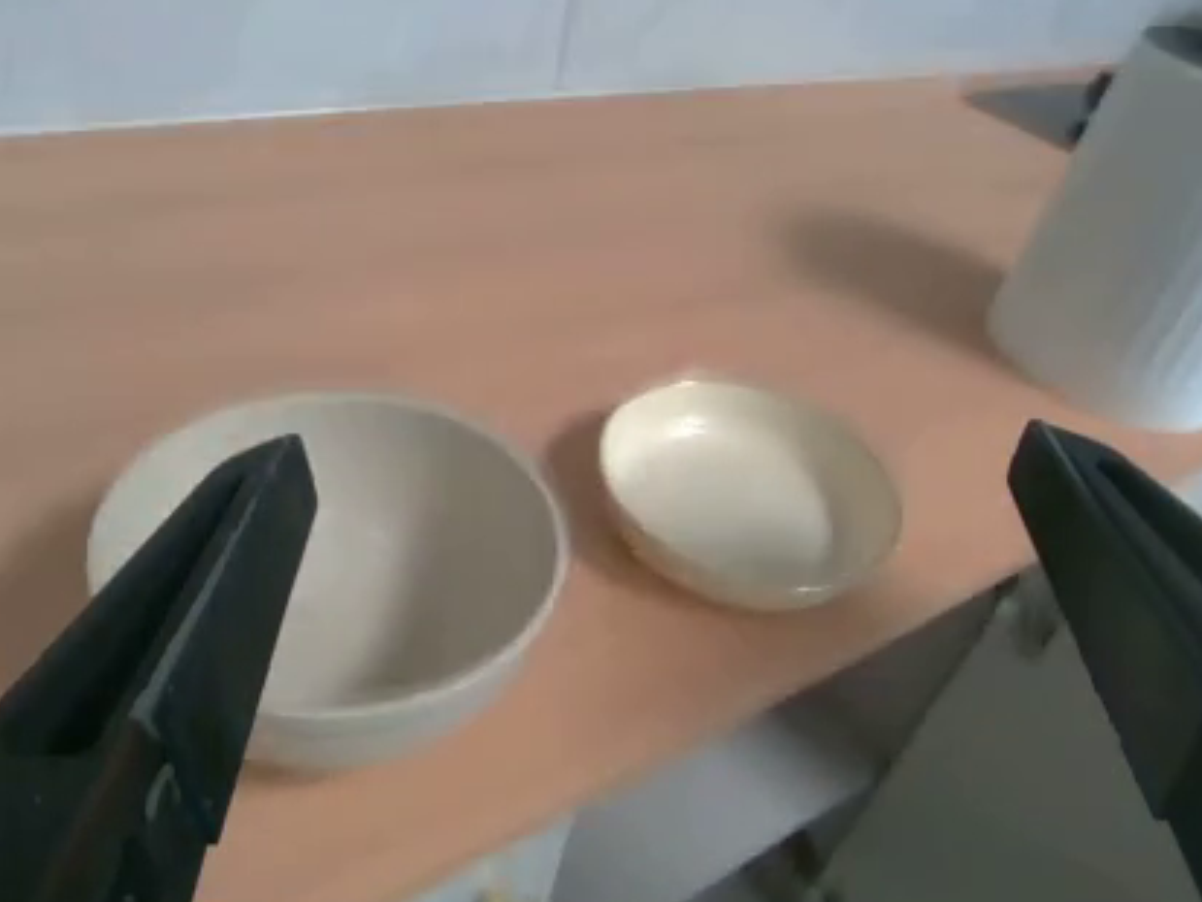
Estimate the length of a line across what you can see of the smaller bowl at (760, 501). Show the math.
Physical span ≈ 13.8 cm
Endpoints: (600, 448), (893, 546)
Span in pixels = √((893 - 600)² + (546 - 448)²) = 309 px
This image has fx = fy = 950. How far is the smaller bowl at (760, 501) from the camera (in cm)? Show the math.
Depth = focal length × physical span / span in pixels = 950 × 13.8 / 309 = 42.4 cm
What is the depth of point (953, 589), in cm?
42.7
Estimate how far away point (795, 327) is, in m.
0.598
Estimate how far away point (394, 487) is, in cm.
36.4
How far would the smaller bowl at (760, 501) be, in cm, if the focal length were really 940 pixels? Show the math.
Depth = focal length × physical span / span in pixels = 940 × 13.8 / 309 = 42.0 cm
